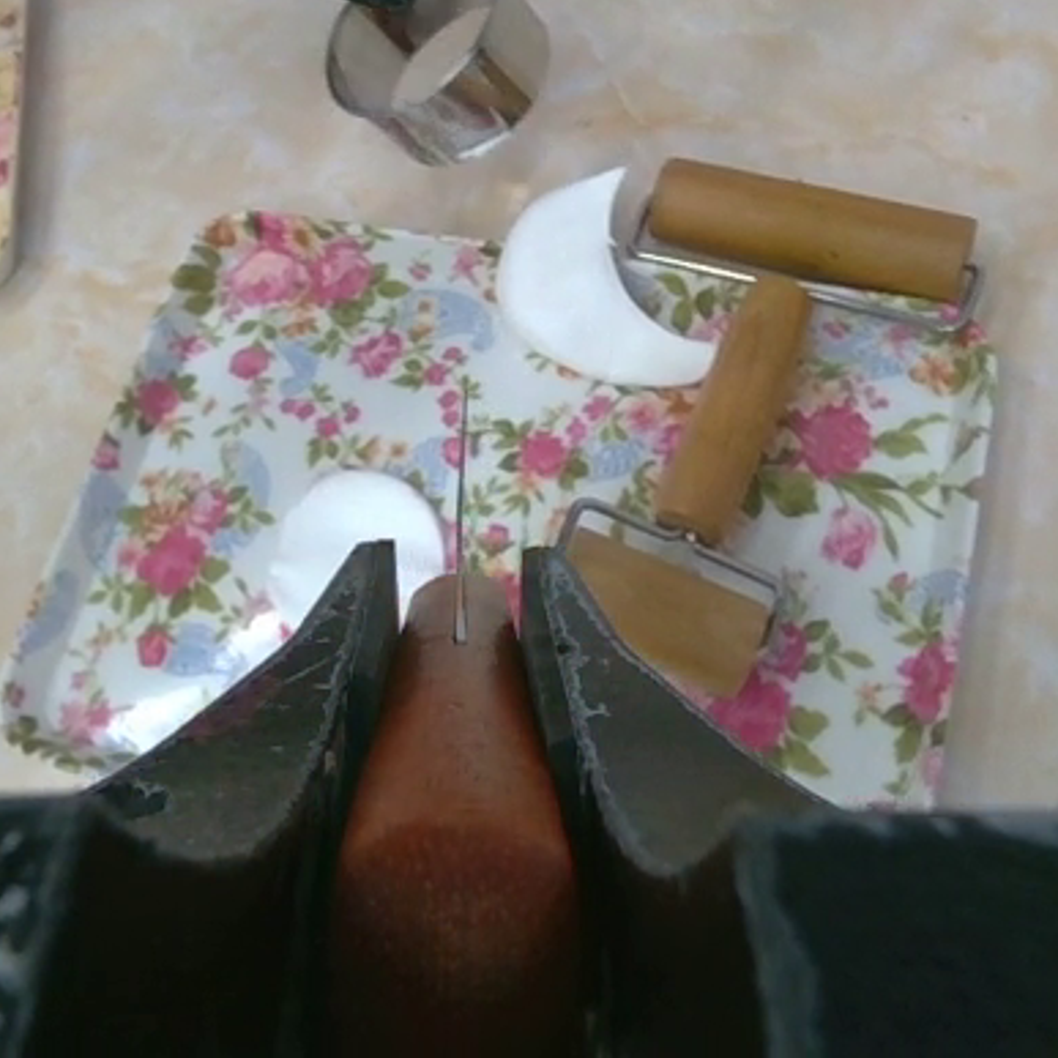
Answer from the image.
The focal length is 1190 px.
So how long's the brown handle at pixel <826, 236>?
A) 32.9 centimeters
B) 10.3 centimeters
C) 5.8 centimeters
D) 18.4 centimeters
B) 10.3 centimeters
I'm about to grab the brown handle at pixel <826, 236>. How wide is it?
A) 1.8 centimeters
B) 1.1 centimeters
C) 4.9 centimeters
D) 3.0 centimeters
D) 3.0 centimeters
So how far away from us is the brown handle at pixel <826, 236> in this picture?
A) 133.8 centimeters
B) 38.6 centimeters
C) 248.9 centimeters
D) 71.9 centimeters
B) 38.6 centimeters
